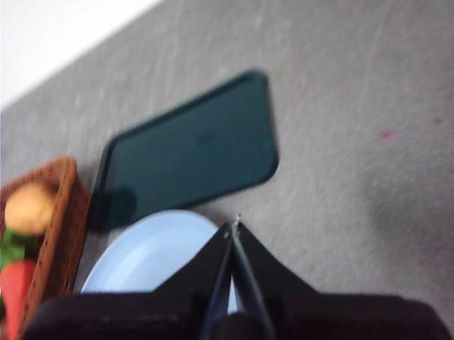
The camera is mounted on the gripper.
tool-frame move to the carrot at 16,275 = Left: 25.1 cm; down: 17.8 cm; forward: 19.8 cm
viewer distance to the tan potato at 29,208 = 39.0 cm
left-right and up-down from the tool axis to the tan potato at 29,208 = Left: 24.7 cm; down: 11.4 cm
